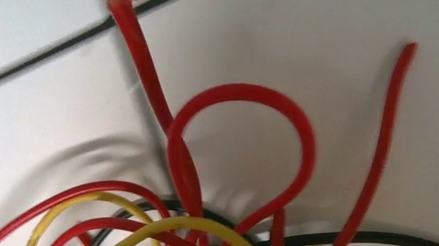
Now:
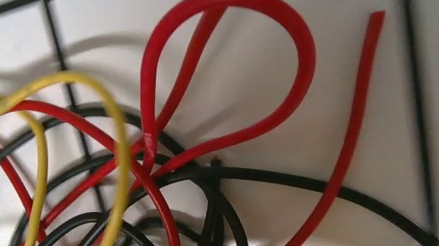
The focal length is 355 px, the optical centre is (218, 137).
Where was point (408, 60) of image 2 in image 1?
[153, 141]
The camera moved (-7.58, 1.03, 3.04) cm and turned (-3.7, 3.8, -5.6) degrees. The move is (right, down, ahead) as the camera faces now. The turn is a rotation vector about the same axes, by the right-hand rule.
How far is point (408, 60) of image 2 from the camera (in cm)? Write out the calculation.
Match in image 1: (153, 141)
Lens distortion: small
With the camera's turn undone = (153, 141) rotated by (3.7, -3.8, 5.6) degrees = (129, 110)
Parallax in x = 129 - 408 = -279 px
Pixels from centre = 129 - 218 = -89 px
Depth = (focal length * move right - pixels from centre * move ahead) / parallax = (355 * (-7.58) - (-89) * 3.04) / (-279) = (-2690.9 - (-270.56)) / (-279) = -2420.34 / (-279) = 8.7 cm
